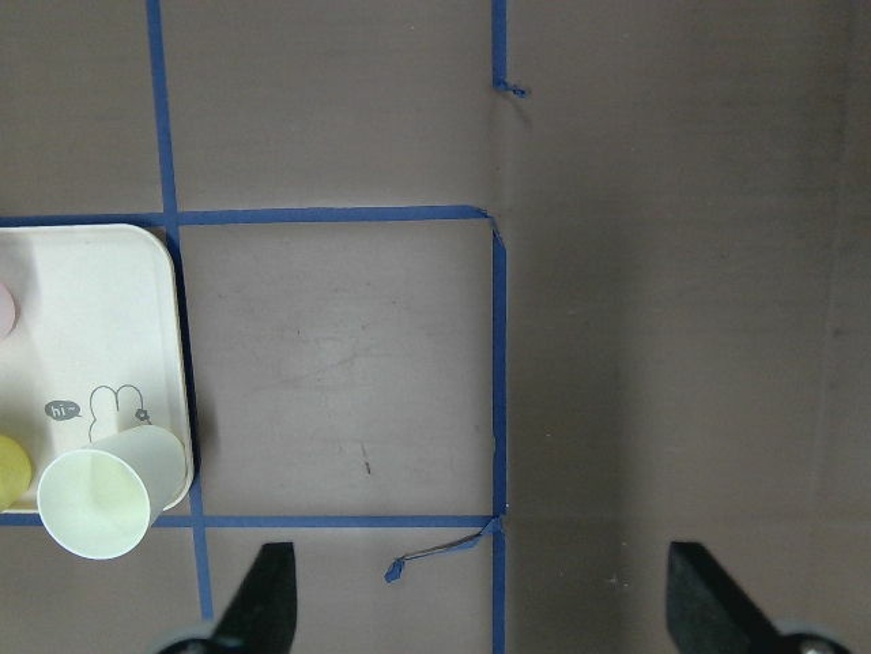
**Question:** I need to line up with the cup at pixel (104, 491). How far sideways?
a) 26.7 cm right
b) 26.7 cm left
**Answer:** b)

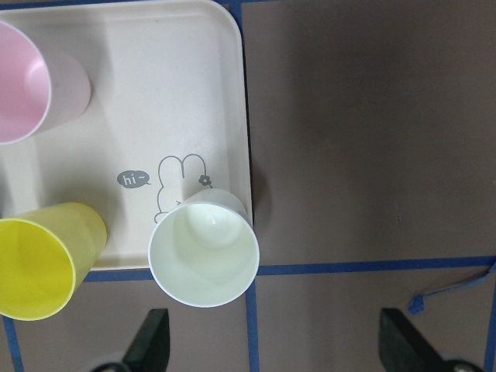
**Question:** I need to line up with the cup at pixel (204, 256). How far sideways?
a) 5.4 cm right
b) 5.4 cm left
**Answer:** b)

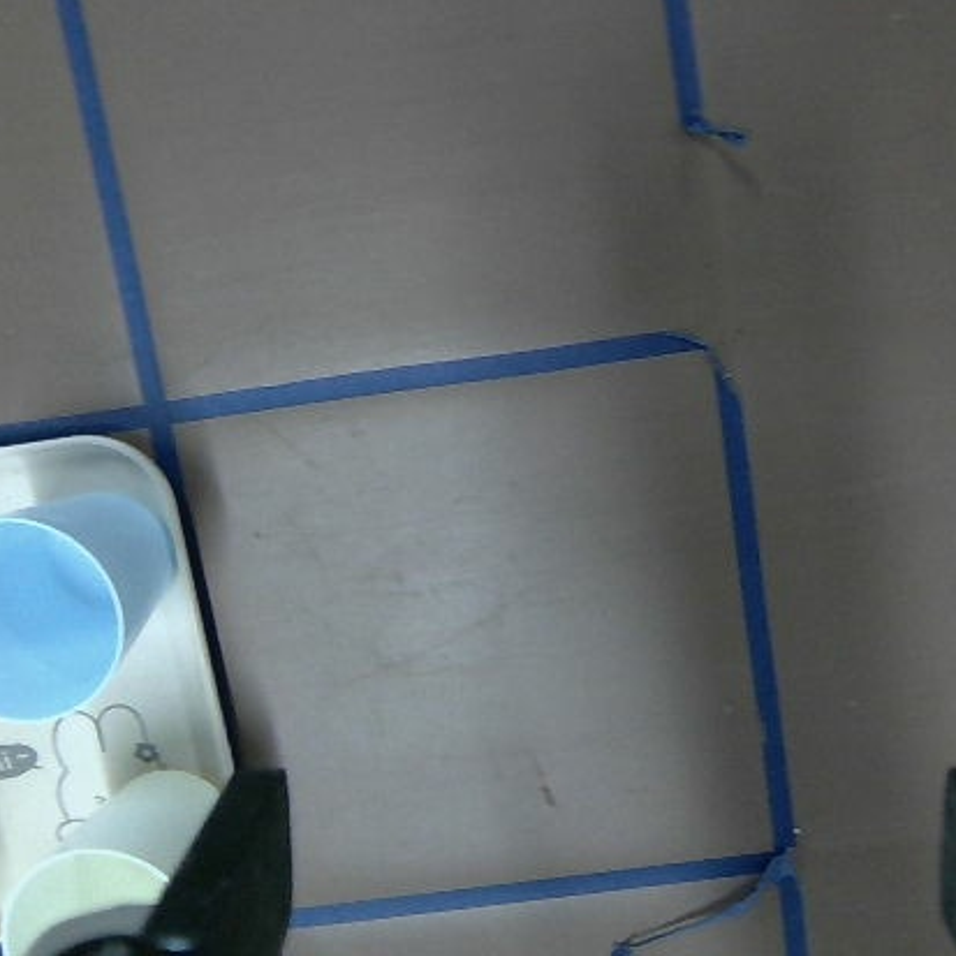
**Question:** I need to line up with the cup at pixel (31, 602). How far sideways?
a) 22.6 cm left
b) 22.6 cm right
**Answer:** a)

